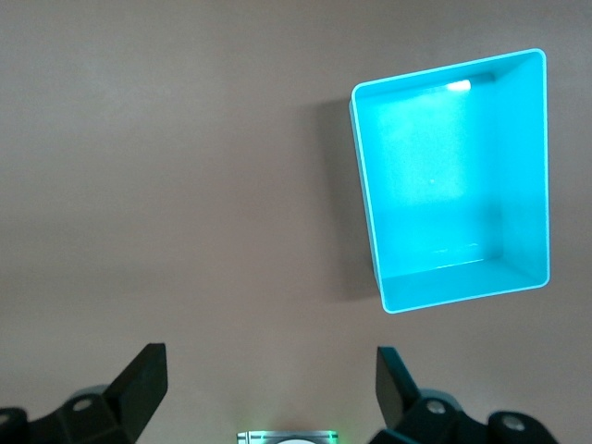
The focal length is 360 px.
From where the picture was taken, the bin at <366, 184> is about 0.51 m away.
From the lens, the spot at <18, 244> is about 0.60 m away.
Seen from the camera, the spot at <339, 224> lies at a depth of 0.59 m.
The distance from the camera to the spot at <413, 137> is 0.56 m.
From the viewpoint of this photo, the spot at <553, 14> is 0.52 m away.
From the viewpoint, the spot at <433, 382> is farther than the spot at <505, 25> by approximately 0.13 m.
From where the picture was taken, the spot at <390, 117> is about 0.55 m away.
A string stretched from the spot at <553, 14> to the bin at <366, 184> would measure 0.37 m.
